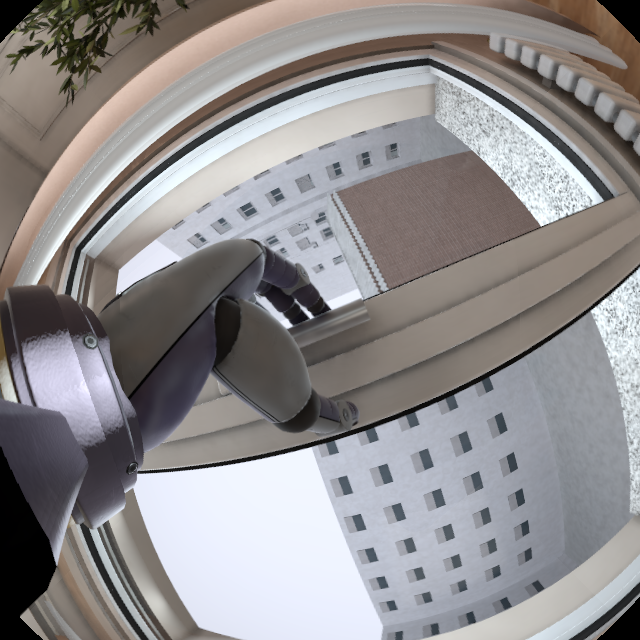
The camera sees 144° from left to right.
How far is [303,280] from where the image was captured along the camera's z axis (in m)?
0.172

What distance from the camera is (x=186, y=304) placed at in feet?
0.213

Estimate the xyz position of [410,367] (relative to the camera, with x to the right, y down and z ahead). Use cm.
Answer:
(7.9, 4.1, 21.0)

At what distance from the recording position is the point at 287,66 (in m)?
0.512

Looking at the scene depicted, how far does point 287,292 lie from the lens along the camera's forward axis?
0.179 meters

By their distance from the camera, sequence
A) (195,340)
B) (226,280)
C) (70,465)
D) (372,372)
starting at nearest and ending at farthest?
(70,465)
(195,340)
(226,280)
(372,372)

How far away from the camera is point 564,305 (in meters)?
0.178

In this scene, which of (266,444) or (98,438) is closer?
(98,438)

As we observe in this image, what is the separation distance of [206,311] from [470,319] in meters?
0.208

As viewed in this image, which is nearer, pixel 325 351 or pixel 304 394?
pixel 304 394

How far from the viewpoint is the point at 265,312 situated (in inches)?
3.56

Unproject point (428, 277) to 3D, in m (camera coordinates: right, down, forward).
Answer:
(0.104, -0.041, 0.227)

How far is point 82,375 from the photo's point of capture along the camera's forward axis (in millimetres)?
31

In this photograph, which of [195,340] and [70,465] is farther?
[195,340]

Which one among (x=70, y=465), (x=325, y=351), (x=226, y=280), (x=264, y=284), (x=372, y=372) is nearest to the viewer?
(x=70, y=465)

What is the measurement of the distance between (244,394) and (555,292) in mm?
287

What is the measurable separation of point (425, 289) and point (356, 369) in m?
0.099

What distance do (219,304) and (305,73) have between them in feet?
2.629

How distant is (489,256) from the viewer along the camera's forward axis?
0.705 ft

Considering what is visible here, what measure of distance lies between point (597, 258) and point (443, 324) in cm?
23.5

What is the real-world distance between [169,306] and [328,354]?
0.182 metres

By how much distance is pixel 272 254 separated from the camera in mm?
142

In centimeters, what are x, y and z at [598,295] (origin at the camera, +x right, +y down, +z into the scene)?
(31.7, -2.8, 16.3)
